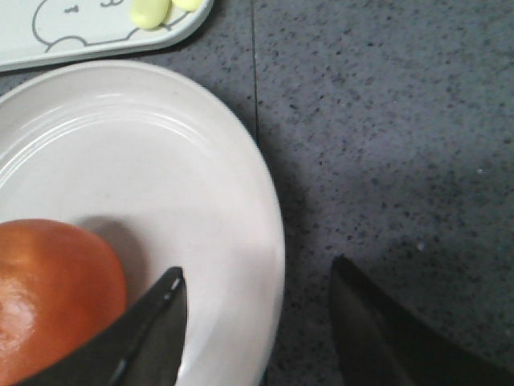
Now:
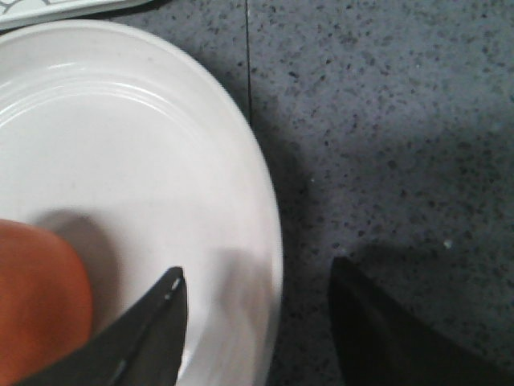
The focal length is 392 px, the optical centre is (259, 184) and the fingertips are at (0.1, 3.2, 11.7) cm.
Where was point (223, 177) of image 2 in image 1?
[235, 189]
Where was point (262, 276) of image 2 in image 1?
[268, 271]
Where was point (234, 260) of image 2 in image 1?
[244, 257]
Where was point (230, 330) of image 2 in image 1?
[241, 317]
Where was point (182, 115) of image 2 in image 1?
[201, 138]
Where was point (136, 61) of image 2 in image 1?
[162, 94]
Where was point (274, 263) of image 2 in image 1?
[278, 258]
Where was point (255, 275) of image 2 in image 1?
[262, 270]
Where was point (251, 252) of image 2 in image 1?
[259, 251]
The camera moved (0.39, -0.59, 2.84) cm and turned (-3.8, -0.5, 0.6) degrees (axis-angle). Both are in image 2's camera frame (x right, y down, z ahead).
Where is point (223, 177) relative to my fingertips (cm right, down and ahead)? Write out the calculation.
Match in image 1: (235, 189)
Lens distortion: small
Corrected for the turn = (235, 189) rotated by (3.8, 0.5, -0.6) degrees = (238, 163)
Disparity in x = 238 - 223 = 15 px
Pixels from centre = 238 - 259 = -21 px
Depth = (focal length * move right - pixels from centre * move ahead) / disparity = (392 * 0.39 - (-21) * 2.84) / 15 = (152.88 - (-59.64)) / 15 = 212.52 / 15 = 14.2 cm
Right of the camera = (x - centre x) * depth / focal length = (223 - 259) * 14.2 / 392 = -1.3 cm
Down from the camera = (y - centre y) * depth / focal length = (177 - 184) * 14.2 / 392 = -0.3 cm
Offset = (right, down, depth) - fingertips = (-1.3, -0.3, 14.2) - (0.1, 3.2, 11.7) = (-1.4, -3.5, 2.5) cm
Between the fingers? no
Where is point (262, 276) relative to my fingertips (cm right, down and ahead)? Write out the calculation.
Match in image 1: (268, 271)
Lens distortion: small
Corrected for the turn = (268, 271) rotated by (3.8, 0.5, -0.6) degrees = (272, 244)
Disparity in y = 244 - 276 = -32 px
Pixels from centre = 244 - 184 = 60 px
Depth = (focal length * move down - pixels from centre * move ahead) / disparity = (392 * (-0.59) - 60 * 2.84) / (-32) = (-231.28 - 170.4) / (-32) = -401.68 / (-32) = 12.6 cm
Right of the camera = (x - centre x) * depth / focal length = (262 - 259) * 12.6 / 392 = 0.1 cm
Down from the camera = (y - centre y) * depth / focal length = (276 - 184) * 12.6 / 392 = 3.0 cm
Offset = (right, down, depth) - fingertips = (0.1, 3.0, 12.6) - (0.1, 3.2, 11.7) = (0.0, -0.2, 0.9) cm
Between the fingers? maybe
